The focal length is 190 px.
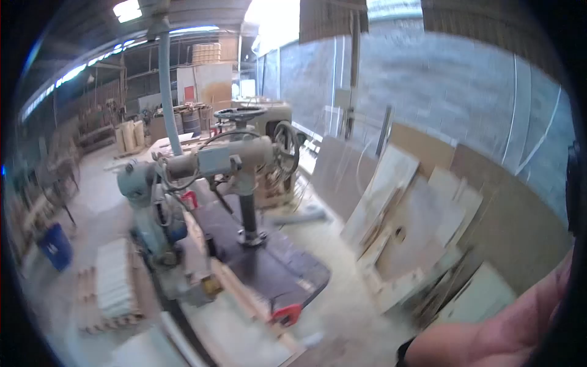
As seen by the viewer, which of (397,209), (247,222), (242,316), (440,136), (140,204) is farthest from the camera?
(440,136)

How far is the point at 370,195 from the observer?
1.601m

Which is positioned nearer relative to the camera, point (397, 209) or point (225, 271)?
point (225, 271)

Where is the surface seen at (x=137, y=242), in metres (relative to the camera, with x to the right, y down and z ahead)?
(-0.597, 0.206, 0.519)

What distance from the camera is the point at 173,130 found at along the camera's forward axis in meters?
1.293

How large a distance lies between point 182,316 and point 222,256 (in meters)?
0.343

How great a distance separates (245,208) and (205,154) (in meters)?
0.405

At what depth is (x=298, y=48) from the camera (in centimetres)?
385.4

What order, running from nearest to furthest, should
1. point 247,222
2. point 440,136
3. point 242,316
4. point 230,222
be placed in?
point 242,316
point 247,222
point 230,222
point 440,136

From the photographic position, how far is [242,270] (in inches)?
28.94

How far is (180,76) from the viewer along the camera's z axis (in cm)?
342.5

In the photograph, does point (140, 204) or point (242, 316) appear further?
point (242, 316)

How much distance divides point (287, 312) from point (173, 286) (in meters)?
0.406

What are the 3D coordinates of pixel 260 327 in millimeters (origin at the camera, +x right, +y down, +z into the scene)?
(-106, 463, 497)

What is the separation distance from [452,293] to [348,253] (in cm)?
103.4

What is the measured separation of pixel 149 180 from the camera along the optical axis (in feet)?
1.463

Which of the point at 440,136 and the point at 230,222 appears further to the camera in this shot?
the point at 440,136

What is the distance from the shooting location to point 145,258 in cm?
53.1

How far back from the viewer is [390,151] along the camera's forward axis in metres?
1.490

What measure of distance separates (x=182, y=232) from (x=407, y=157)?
1598 mm

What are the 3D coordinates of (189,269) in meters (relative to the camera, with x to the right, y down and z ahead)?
(-0.366, 0.287, 0.553)

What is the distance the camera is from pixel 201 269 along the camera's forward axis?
584 millimetres

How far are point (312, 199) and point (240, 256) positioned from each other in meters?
1.649
